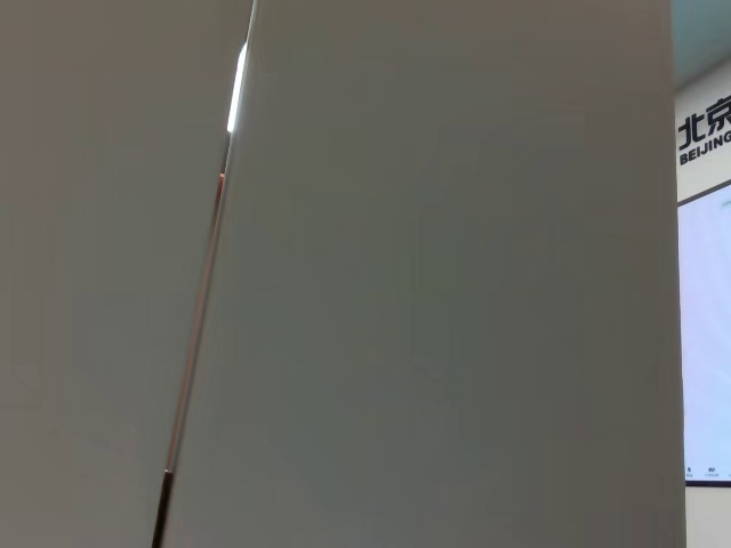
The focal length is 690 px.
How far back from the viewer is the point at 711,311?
161.12 inches

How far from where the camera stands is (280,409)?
1.331 feet

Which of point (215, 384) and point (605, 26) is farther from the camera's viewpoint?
point (605, 26)

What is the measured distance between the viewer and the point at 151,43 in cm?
41.8

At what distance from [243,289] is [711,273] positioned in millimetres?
4352

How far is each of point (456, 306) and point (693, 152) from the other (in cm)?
567.5

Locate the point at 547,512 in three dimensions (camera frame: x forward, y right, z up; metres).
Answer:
(0.495, 0.124, -0.168)

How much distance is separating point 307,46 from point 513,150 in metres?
0.176

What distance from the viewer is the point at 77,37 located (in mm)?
401

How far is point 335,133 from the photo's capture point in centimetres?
45.7

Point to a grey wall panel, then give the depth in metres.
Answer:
(457, 284), 0.485 metres

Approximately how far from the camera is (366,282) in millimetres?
448

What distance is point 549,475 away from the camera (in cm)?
50.1

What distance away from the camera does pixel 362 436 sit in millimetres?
429

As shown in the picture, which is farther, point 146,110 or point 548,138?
point 548,138

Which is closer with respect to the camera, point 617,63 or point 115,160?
point 115,160

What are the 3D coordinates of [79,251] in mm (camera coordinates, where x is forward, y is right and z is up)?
(377, -159, 13)

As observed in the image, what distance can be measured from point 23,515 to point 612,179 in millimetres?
485
